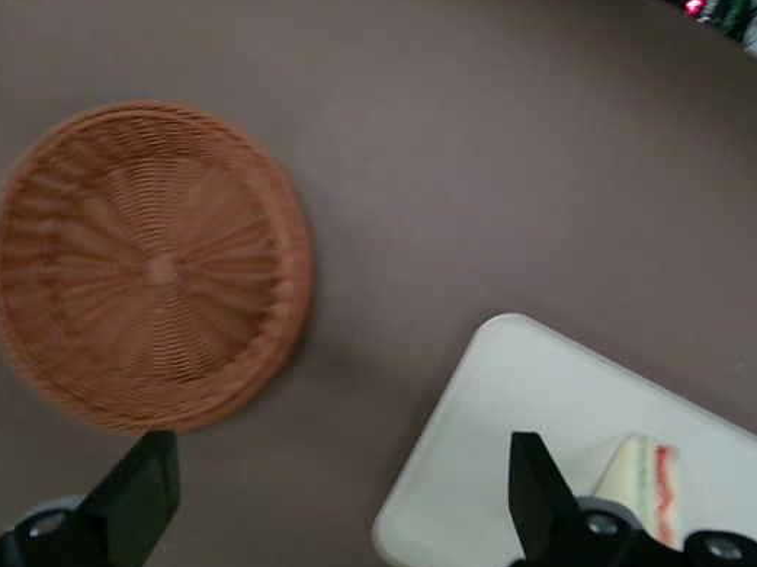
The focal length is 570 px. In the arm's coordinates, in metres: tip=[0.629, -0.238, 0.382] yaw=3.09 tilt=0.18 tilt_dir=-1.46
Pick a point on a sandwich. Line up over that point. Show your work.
Sandwich: pixel (650, 481)
Where the gripper would land: (388, 316)
Error right in the picture ≈ 0.216 m
Error up in the picture ≈ -0.131 m
Picture right, in the arm's axes = (cos(yaw), sin(yaw)) = (cos(3.09), sin(3.09)) = (-0.999, 0.052)
Picture up, in the arm's axes = (-sin(yaw), cos(yaw)) = (-0.052, -0.999)
Move = error right * picture right + error up * picture up = 0.216 * (-0.999, 0.052) + (-0.131) * (-0.052, -0.999) = (-0.209, 0.142) m
Goal = tip + move = (0.629, -0.238) + (-0.209, 0.142) = (0.420, -0.096) m
Distance to move = sqrt((-0.209)^2 + 0.142^2) = 0.253 m
Lined up already (within 0.02 m)? 0.253 >= 0.02, so no
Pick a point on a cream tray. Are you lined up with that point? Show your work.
Cream tray: pixel (532, 409)
Where the gripper would land: (388, 316)
Error right in the picture ≈ 0.137 m
Error up in the picture ≈ -0.090 m
Picture right, in the arm's axes = (cos(yaw), sin(yaw)) = (cos(3.09), sin(3.09)) = (-0.999, 0.052)
Picture up, in the arm's axes = (-sin(yaw), cos(yaw)) = (-0.052, -0.999)
Move = error right * picture right + error up * picture up = 0.137 * (-0.999, 0.052) + (-0.090) * (-0.052, -0.999) = (-0.132, 0.097) m
Goal = tip + move = (0.629, -0.238) + (-0.132, 0.097) = (0.497, -0.141) m
Distance to move = sqrt((-0.132)^2 + 0.097^2) = 0.164 m
Lined up (within 0.02 m)? 0.164 >= 0.02, so no
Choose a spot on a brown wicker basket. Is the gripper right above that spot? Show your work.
Brown wicker basket: pixel (147, 266)
Where the gripper would land: (388, 316)
Error right in the picture ≈ -0.228 m
Error up in the picture ≈ 0.050 m
Picture right, in the arm's axes = (cos(yaw), sin(yaw)) = (cos(3.09), sin(3.09)) = (-0.999, 0.052)
Picture up, in the arm's axes = (-sin(yaw), cos(yaw)) = (-0.052, -0.999)
Move = error right * picture right + error up * picture up = -0.228 * (-0.999, 0.052) + 0.050 * (-0.052, -0.999) = (0.225, -0.062) m
Goal = tip + move = (0.629, -0.238) + (0.225, -0.062) = (0.854, -0.300) m
Distance to move = sqrt(0.225^2 + (-0.062)^2) = 0.233 m
Lined up (within 0.02 m)? 0.233 >= 0.02, so no
